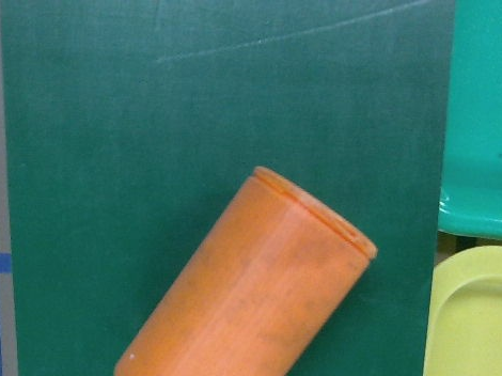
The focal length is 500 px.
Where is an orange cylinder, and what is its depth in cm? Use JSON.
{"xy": [278, 262], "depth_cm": 13.5}
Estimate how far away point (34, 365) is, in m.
0.181
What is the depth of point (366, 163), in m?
0.169
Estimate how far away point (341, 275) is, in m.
0.142
